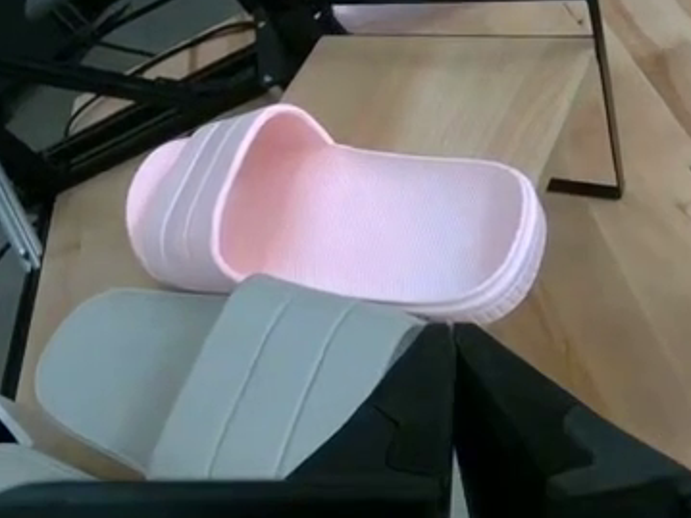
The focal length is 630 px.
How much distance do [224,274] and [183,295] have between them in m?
0.040

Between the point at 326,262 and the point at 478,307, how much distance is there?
77 millimetres

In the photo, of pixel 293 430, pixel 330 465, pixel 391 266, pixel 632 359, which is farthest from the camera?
pixel 632 359

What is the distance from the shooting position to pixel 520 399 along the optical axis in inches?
2.93

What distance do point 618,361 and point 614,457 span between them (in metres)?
0.357

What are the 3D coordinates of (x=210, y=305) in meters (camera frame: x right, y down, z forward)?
(-0.063, 0.022, 0.303)

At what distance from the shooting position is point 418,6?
420mm

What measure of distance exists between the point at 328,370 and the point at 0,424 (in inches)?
11.09

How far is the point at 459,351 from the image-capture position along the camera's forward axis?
0.091 meters

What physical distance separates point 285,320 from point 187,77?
594mm

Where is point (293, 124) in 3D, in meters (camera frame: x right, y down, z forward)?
(-0.026, -0.069, 0.320)

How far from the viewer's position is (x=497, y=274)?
0.246m

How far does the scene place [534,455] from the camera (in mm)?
62

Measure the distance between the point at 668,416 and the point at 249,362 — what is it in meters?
0.261

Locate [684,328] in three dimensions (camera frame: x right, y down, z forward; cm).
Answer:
(21.2, 4.4, 37.4)

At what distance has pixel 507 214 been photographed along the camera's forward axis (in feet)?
0.848

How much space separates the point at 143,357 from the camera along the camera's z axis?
0.966 ft

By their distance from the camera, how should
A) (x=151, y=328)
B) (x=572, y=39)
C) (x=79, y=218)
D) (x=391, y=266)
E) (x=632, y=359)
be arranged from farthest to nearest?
(x=79, y=218), (x=632, y=359), (x=572, y=39), (x=151, y=328), (x=391, y=266)

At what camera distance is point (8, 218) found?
71.6 cm

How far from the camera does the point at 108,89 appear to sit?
0.681 metres

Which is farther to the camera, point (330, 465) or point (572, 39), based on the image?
point (572, 39)

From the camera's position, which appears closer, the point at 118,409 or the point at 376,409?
the point at 376,409

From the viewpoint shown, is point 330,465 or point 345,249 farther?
point 345,249
